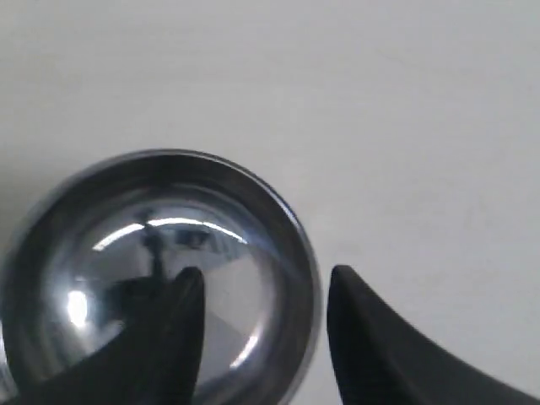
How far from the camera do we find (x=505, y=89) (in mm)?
250

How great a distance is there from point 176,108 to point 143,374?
0.645 feet

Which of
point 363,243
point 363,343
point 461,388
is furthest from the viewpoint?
point 363,243

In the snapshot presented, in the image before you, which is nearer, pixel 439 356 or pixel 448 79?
pixel 439 356

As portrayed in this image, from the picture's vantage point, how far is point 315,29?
25.1 cm

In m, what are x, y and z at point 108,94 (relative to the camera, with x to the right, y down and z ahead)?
(-0.094, -0.053, 0.245)

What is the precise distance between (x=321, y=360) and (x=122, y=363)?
19.0 cm

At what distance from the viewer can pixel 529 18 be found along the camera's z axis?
0.254m

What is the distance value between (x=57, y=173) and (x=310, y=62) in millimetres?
160

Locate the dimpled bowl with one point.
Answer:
(110, 279)

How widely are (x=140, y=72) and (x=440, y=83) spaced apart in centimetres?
17.8

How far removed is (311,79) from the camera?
24.8cm

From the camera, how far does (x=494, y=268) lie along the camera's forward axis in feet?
0.799

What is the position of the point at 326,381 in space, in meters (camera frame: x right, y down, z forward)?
(0.033, 0.111, 0.237)

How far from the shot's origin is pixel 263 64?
0.248 metres

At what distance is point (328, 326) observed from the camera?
11.5cm

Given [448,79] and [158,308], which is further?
[448,79]

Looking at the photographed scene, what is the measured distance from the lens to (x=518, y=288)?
0.243 meters
